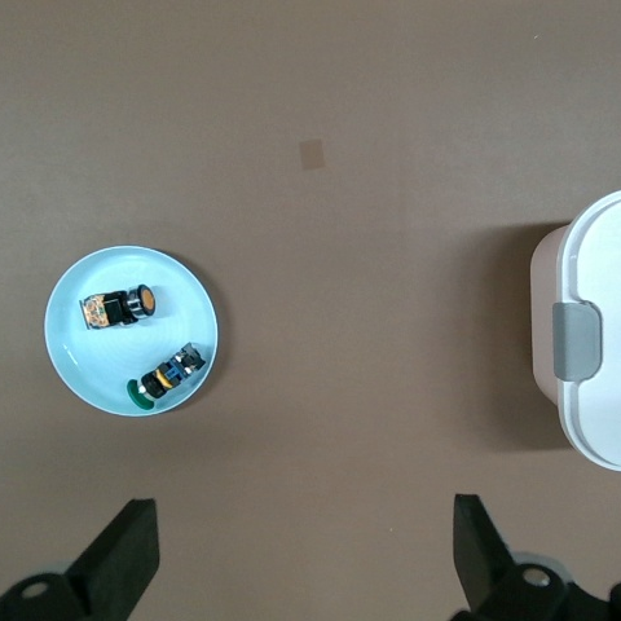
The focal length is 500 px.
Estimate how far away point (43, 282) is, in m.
0.549
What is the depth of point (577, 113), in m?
0.532
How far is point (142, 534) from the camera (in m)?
0.139
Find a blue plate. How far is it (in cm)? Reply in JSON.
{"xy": [96, 361], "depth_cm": 55.8}
